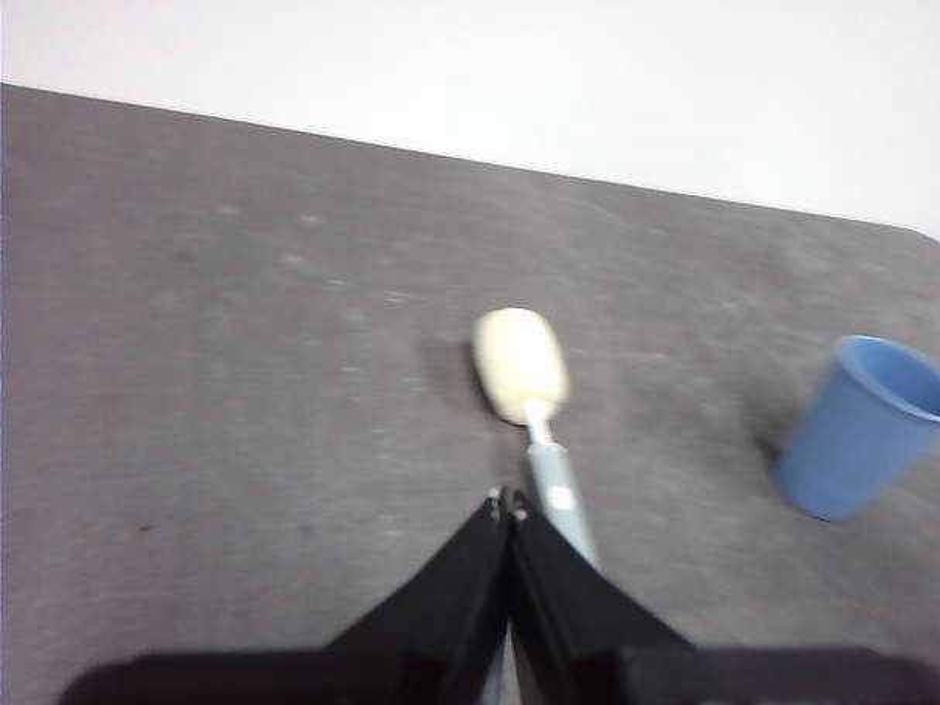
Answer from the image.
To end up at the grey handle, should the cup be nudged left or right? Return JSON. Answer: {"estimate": "left"}
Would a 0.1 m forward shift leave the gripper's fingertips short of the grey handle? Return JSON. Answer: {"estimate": true}
